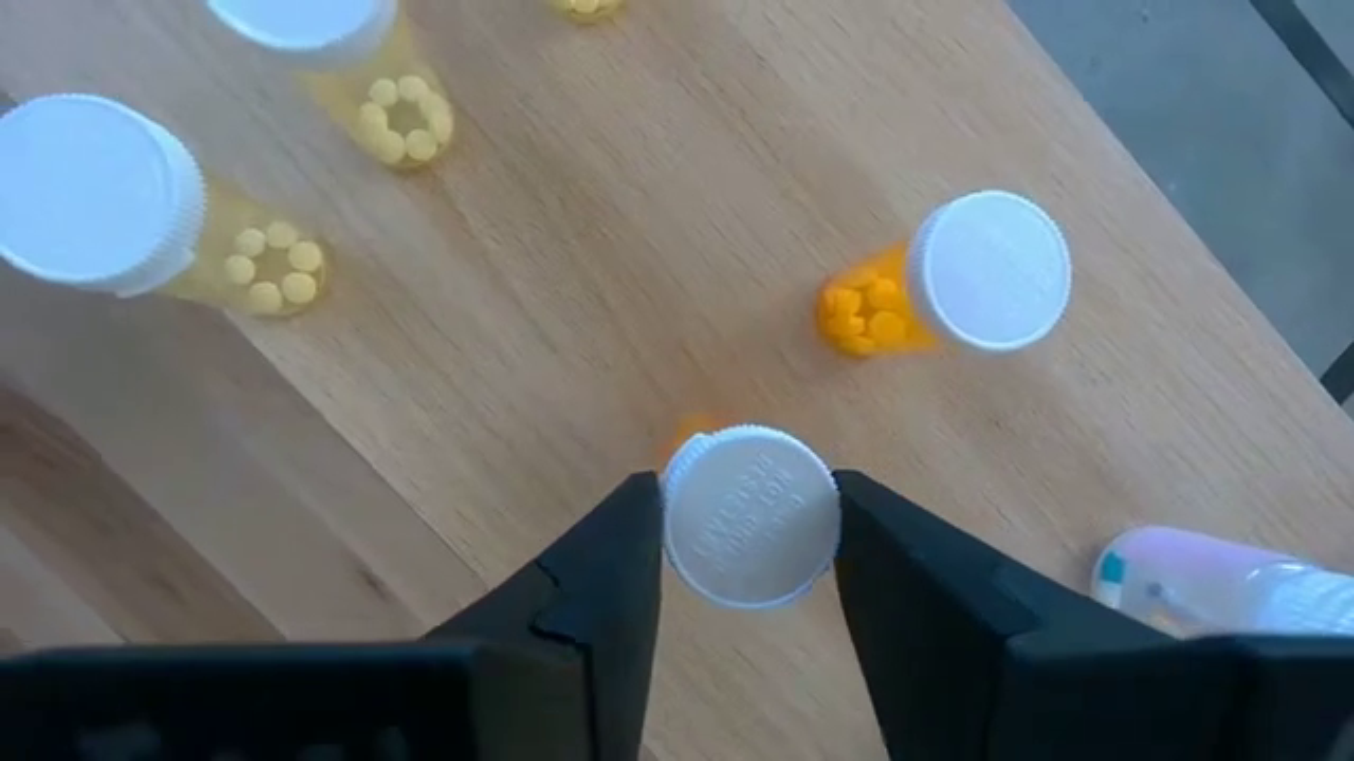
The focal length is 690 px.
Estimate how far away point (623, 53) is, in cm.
16.5
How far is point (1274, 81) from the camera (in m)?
1.33
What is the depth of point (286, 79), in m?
0.16
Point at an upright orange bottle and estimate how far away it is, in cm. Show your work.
Position in the image: (749, 518)
Edges: (751, 423), (751, 607)
Apparent size = 607 - 423 = 184 px
Real size ≈ 2.7 cm
Depth = focal length * real size / apparent size = 690 * 2.7 / 184 = 10.1 cm
